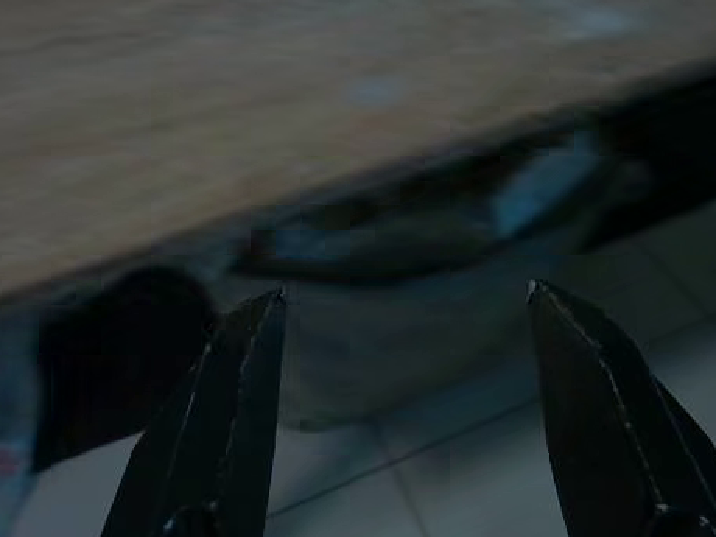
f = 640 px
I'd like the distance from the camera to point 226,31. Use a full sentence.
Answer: Point 226,31 has a depth from the camera of 0.266 meters.
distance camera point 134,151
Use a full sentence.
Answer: The camera sees point 134,151 at a depth of 0.228 meters.
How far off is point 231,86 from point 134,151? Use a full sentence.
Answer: The vector from point 134,151 to point 231,86 has a length of 0.047 meters.
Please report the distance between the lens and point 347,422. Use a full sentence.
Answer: The range from the camera to point 347,422 is 0.868 meters.
